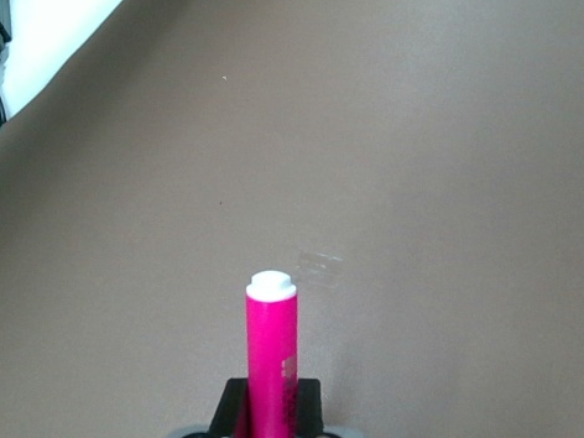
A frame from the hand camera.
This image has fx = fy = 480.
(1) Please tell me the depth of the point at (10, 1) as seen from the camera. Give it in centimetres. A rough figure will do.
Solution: 41
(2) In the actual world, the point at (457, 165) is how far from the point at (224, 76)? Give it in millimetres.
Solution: 191
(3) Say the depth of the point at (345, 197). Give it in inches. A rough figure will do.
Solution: 13
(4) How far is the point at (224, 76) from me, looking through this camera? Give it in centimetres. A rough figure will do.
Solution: 38
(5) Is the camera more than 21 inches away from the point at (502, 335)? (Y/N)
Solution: N.
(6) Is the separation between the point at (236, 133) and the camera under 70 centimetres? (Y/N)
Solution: Y.
